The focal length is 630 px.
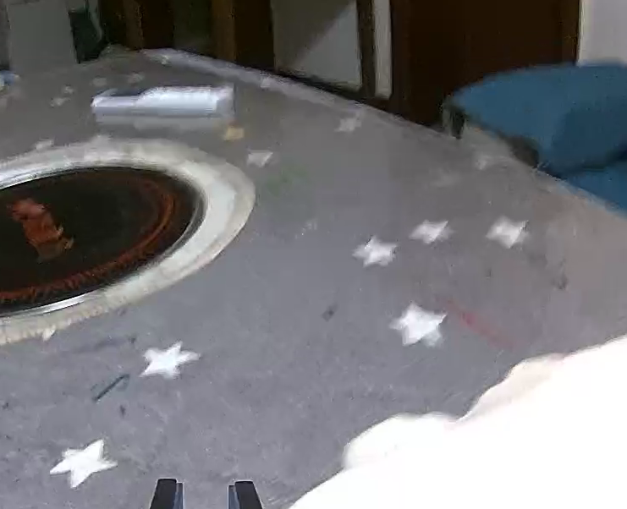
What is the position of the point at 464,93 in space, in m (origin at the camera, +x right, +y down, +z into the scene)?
(0.328, -0.347, 1.295)

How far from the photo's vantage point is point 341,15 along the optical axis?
8.883 ft

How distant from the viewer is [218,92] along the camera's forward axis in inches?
25.47

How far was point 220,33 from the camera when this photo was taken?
2.162m

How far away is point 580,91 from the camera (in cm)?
127.7

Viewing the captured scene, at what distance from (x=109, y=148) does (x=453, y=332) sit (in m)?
0.391

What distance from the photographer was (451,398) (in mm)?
257

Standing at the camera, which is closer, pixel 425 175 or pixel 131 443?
pixel 131 443

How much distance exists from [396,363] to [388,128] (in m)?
0.344

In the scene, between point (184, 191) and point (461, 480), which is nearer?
point (461, 480)

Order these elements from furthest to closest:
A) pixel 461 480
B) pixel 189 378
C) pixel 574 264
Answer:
pixel 574 264 → pixel 189 378 → pixel 461 480

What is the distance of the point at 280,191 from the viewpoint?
449 millimetres

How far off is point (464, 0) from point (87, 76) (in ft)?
6.159

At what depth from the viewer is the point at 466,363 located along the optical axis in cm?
27.8

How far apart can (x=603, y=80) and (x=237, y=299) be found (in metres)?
1.361

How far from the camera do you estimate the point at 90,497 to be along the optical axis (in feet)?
0.678

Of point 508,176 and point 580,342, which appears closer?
point 580,342

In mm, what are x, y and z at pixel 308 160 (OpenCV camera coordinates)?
(-3, -76, 504)

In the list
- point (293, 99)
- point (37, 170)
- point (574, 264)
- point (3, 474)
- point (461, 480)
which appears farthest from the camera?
point (293, 99)

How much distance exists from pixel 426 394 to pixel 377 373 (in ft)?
0.081

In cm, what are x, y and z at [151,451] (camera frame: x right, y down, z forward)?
(-6.2, 7.6, 22.9)

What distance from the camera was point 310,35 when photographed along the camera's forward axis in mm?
2931

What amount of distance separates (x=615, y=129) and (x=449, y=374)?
1293 mm
